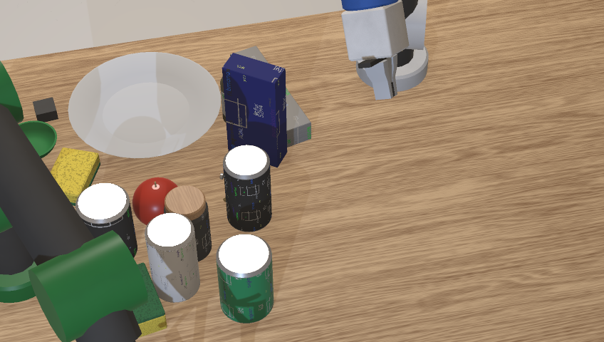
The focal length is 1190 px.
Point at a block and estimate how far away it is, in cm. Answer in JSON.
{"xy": [45, 110], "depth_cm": 188.9}
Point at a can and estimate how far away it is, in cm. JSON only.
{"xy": [245, 278], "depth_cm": 155.3}
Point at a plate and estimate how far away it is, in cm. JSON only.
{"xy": [144, 105], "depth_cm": 191.7}
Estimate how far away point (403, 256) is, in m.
1.709
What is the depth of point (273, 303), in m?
1.643
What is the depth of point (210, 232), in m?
1.695
